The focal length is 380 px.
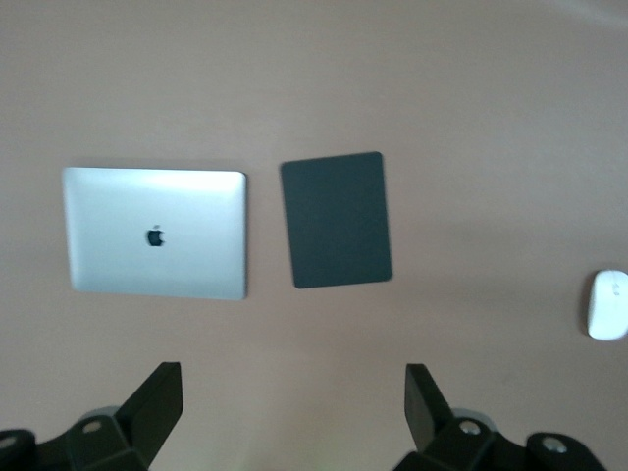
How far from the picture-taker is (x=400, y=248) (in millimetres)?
614

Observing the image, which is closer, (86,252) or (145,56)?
(145,56)

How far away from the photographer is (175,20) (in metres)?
0.585

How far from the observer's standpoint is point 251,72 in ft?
1.934

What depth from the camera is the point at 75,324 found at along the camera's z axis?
674 millimetres

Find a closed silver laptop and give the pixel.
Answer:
(155, 232)

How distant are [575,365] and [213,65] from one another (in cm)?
76.3

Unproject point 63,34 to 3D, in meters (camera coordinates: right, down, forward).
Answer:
(-0.404, -0.326, 0.600)

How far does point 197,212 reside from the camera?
62.0 centimetres

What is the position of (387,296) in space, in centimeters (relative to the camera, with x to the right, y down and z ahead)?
(11.6, 9.4, 62.8)

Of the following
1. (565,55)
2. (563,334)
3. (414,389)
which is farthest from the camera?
(563,334)

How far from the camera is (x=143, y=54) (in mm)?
597

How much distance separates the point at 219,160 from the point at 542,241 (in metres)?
0.531

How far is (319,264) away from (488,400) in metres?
0.372

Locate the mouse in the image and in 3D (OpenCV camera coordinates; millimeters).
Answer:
(608, 304), at (450, 100, 582)

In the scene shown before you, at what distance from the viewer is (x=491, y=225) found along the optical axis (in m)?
0.599

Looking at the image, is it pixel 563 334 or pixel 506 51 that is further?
pixel 563 334

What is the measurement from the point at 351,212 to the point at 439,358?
0.288 metres

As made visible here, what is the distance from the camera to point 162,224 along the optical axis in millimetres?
629
